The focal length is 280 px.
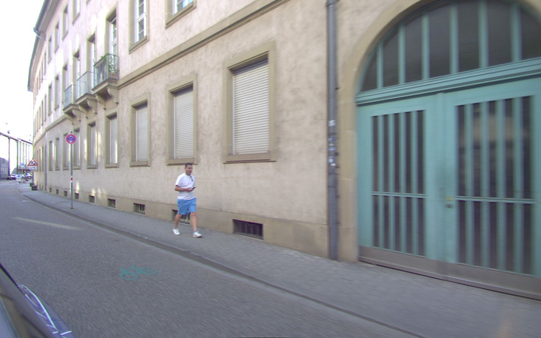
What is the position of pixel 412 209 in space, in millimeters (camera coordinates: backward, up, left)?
(-4271, -619, -2224)

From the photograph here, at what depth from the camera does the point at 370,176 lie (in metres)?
4.66

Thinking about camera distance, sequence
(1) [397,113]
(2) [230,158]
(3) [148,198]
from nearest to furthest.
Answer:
1. (1) [397,113]
2. (2) [230,158]
3. (3) [148,198]

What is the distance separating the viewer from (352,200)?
4632 mm

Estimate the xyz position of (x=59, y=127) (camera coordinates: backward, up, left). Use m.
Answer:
(-19.05, 2.70, 14.01)

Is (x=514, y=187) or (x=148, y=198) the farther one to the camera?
(x=148, y=198)

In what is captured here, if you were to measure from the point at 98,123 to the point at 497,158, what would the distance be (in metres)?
14.5

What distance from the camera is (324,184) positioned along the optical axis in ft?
16.0

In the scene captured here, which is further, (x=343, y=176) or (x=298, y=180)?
(x=298, y=180)

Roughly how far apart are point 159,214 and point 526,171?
859cm

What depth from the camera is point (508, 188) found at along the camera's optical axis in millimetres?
3532

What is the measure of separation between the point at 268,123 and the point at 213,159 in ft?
5.97

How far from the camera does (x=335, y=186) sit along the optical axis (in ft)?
15.5

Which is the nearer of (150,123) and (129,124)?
(150,123)

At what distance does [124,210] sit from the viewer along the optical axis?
35.1ft

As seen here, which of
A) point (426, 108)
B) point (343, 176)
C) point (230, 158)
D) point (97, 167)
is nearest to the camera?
point (426, 108)

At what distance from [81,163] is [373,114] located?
15.6 m

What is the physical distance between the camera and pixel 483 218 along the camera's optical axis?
3.64 meters

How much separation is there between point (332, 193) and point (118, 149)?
9671 mm

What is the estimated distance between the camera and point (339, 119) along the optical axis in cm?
483

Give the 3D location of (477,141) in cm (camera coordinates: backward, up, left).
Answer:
(-373, 34, -280)

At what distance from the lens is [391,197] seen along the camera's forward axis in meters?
4.51

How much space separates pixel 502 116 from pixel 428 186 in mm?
1234
